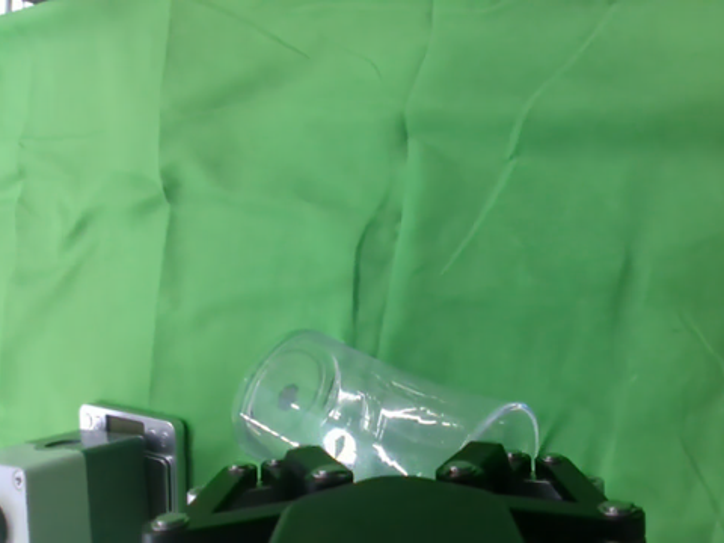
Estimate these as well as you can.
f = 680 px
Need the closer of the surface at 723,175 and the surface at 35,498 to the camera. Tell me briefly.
The surface at 723,175 sits closer.
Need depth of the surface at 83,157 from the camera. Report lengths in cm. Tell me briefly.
Somewhere near 50.7 centimetres.
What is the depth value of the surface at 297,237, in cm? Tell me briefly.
Estimated at 39.7 centimetres.
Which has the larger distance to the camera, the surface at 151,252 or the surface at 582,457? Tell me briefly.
It would be the surface at 151,252.
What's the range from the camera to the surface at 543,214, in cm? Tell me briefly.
It's 30.9 centimetres away.
